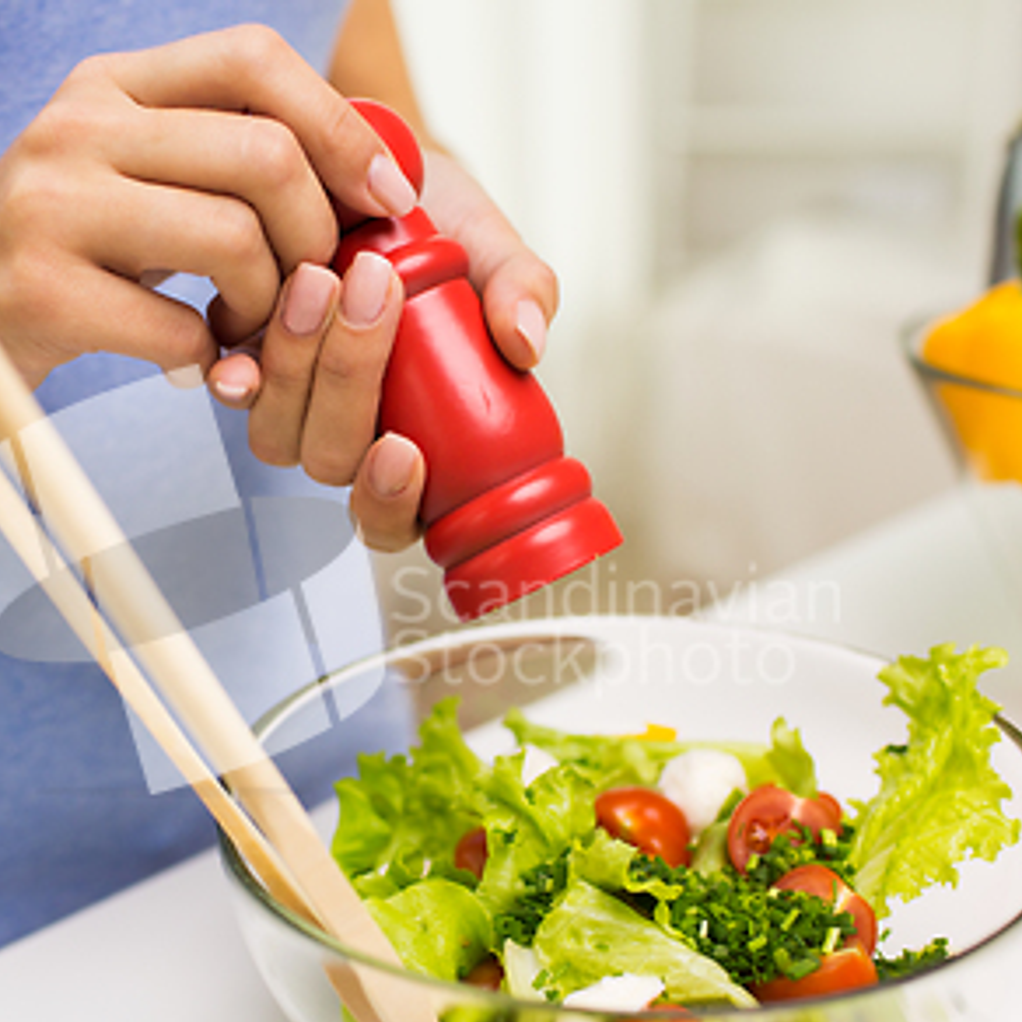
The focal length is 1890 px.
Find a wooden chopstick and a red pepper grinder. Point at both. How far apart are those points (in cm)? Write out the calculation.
Wooden chopstick: pixel (131, 614), depth ≈ 41.1 cm
Red pepper grinder: pixel (474, 418), depth ≈ 47.9 cm
Offset in the image plane ≈ 9.2 cm
Depth offset = 47.9 - 41.1 = 6.8 cm
Straight-line distance = sqrt(offset in the image plane^2 + depth offset^2) = sqrt(9.2^2 + 6.8^2) = 11.4 cm
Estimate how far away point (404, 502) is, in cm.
49.0
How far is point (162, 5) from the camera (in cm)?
67.8
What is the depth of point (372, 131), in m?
0.478
